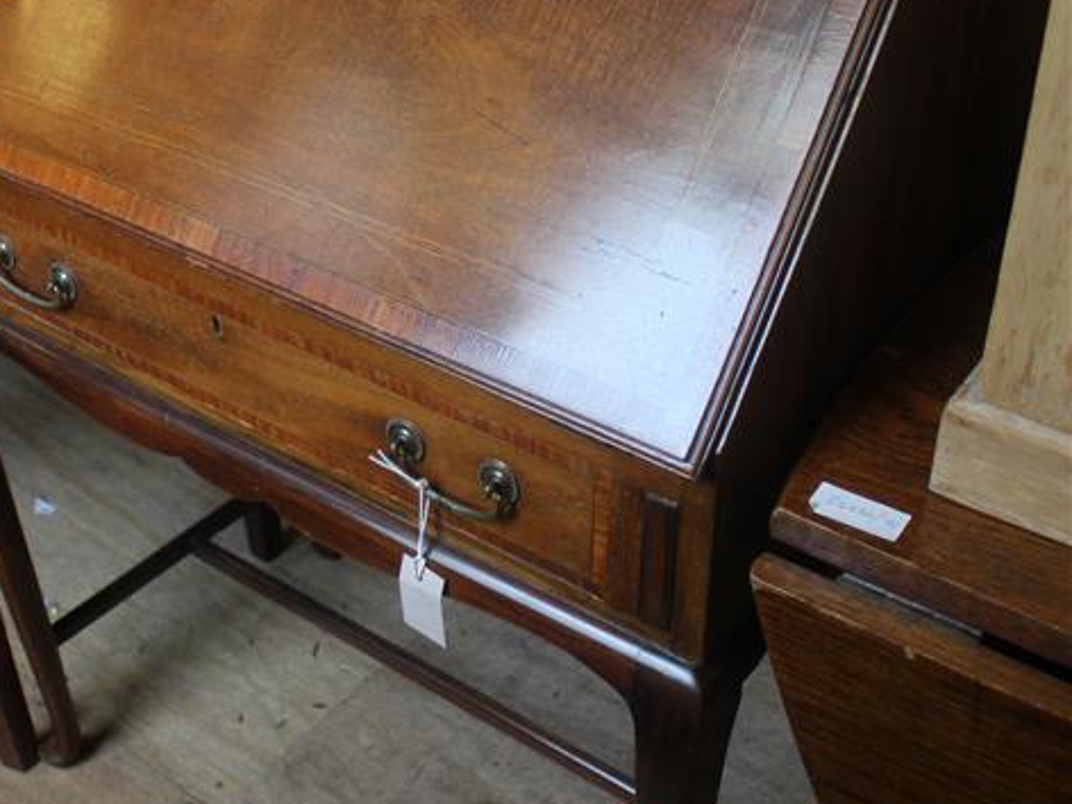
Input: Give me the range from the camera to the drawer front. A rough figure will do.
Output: It's about 1.8 m away.
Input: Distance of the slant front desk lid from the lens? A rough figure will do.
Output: Its depth is about 1.7 m.
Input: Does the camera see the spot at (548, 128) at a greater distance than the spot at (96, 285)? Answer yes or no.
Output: No
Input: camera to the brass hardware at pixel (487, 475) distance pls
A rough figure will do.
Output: Depth: 1.7 m.
